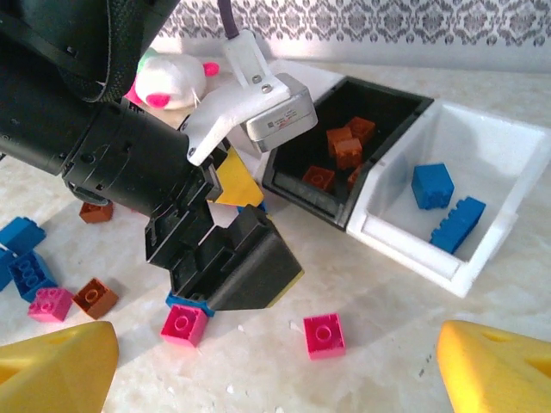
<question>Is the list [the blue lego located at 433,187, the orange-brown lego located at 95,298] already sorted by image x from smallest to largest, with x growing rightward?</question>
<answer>No.</answer>
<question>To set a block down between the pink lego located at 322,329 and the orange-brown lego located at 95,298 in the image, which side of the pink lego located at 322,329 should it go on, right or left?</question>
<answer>Left.</answer>
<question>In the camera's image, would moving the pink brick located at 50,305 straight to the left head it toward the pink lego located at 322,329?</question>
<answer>No.</answer>
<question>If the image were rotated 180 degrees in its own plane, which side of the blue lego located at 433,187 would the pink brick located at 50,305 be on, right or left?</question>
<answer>Right.</answer>
